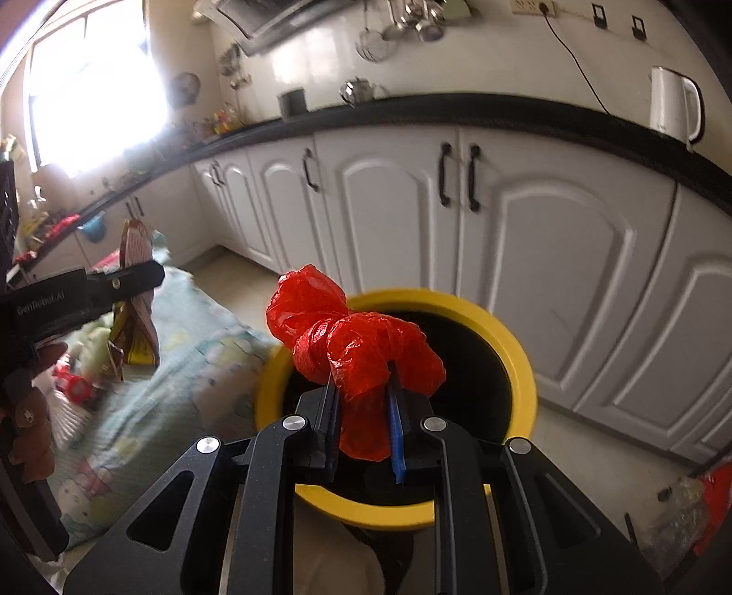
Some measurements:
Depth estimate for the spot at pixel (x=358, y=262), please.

31.6 inches.

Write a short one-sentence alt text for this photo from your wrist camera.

A gripper holds a crumpled red plastic bag over a yellow-rimmed black bin in a kitchen with white cabinets.

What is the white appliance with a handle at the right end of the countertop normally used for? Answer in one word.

Boiling

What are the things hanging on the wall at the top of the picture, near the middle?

Metal kitchen utensils

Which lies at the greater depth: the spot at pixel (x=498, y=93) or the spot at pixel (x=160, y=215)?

The spot at pixel (x=160, y=215) is further.

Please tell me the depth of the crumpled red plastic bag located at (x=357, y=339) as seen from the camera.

The crumpled red plastic bag located at (x=357, y=339) sits about 4.6 inches away.

